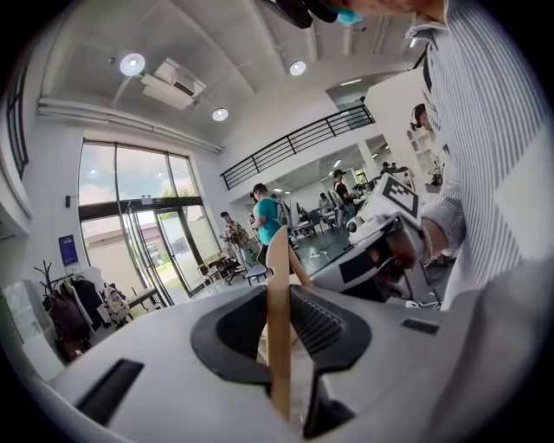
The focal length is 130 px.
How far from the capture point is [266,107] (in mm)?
4257

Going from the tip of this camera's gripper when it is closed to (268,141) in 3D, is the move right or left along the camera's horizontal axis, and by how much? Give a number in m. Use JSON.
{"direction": "left", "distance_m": 0.257}

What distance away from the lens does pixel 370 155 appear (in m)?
3.55

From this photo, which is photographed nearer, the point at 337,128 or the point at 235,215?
the point at 337,128

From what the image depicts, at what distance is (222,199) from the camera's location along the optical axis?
4.93m

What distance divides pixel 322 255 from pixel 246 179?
13.103 feet

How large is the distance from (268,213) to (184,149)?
14.753 feet

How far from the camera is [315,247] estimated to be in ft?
10.72

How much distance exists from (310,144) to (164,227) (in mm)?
5256

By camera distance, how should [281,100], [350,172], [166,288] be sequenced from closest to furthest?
1. [166,288]
2. [281,100]
3. [350,172]

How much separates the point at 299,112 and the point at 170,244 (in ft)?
19.77

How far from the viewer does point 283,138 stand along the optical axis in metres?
4.33

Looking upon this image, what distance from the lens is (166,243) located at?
108.47 inches

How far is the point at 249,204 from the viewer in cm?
680.2

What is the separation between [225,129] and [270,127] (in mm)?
2119

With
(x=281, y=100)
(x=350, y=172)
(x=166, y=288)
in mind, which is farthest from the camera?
(x=350, y=172)

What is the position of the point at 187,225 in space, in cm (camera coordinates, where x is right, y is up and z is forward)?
(-264.3, -11.4, 351.1)

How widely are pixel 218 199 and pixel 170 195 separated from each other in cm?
176.0

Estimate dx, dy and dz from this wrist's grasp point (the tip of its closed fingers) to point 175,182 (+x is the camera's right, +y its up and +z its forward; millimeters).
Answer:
(-3248, 1337, 3437)

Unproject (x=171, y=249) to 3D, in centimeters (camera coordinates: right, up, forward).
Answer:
(-267.7, -72.8, 283.6)

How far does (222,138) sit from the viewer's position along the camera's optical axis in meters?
5.04

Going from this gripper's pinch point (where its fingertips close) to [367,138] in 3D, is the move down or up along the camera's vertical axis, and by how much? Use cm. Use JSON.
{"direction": "up", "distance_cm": 287.2}

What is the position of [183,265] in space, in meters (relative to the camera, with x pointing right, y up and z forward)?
(-2.439, -1.168, 2.991)

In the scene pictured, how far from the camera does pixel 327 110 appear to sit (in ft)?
12.20

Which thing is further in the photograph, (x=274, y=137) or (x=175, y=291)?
(x=274, y=137)

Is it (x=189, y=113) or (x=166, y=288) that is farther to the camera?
(x=189, y=113)

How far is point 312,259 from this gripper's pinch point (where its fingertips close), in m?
2.79
